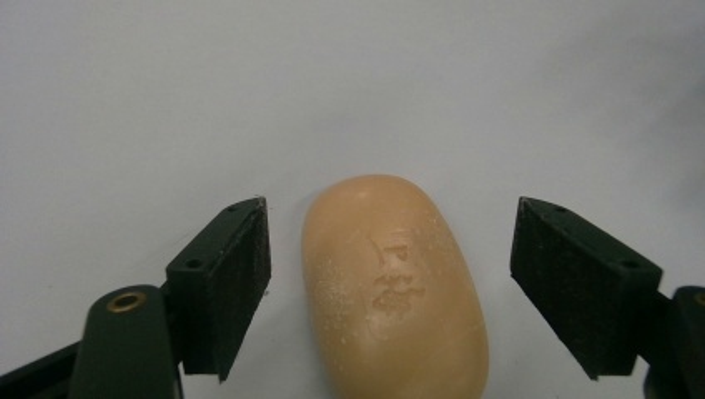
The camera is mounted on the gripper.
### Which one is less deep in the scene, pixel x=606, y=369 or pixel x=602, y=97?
Pixel x=606, y=369.

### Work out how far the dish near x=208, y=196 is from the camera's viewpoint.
This photo doesn't show any dish.

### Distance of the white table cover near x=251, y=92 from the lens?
About 19.9 cm.

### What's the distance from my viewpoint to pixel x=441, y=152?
About 17.8 cm.

